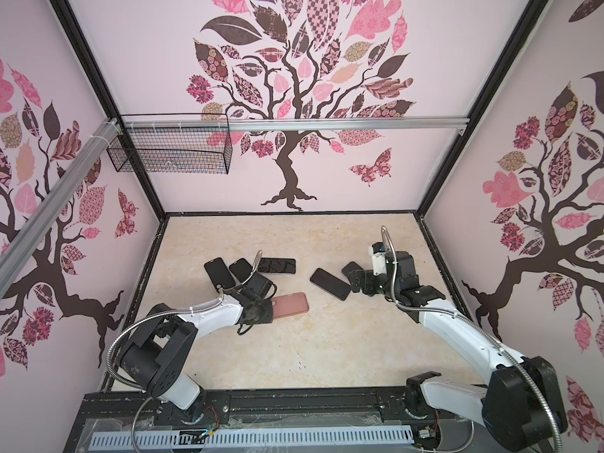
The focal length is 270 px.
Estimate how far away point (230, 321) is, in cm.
62.4
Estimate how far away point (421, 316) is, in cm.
58.9
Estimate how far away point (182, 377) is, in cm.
56.6
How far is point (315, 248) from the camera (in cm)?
111.4
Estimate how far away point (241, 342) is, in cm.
87.7
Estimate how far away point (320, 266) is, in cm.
105.1
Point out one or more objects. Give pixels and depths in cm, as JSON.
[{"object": "purple smartphone black screen", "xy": [332, 284], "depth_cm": 100.6}, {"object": "black wire basket", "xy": [152, 143], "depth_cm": 96.8}, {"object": "black phone case", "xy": [221, 278], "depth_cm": 101.9}, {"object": "black phone", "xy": [351, 267], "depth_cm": 105.3}, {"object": "white slotted cable duct", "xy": [95, 440], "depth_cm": 71.0}, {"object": "black phone case horizontal", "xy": [290, 265], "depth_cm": 106.0}]
